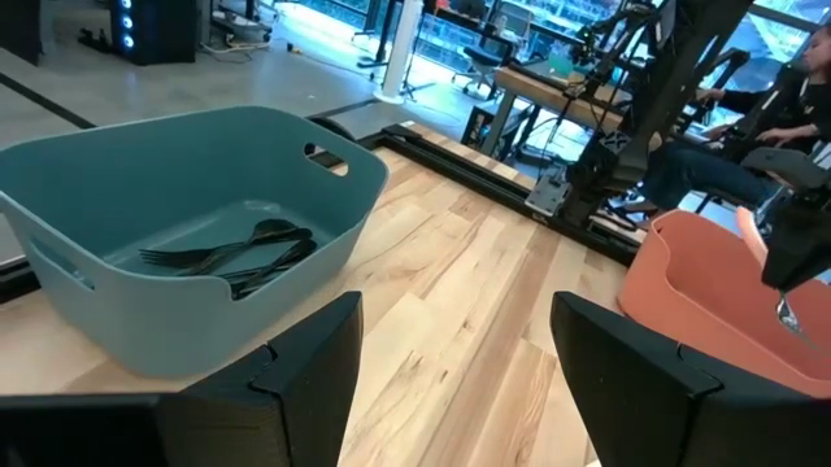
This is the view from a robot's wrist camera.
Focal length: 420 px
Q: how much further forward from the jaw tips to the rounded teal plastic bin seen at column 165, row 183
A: Close to 11.3 in.
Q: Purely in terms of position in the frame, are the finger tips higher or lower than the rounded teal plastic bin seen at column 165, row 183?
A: The finger tips are lower in the frame.
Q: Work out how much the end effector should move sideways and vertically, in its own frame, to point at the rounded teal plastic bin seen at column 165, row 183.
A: It's 9.8 in left and 1.2 in down.
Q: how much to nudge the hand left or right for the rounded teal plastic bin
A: 9.8 in left, approximately.
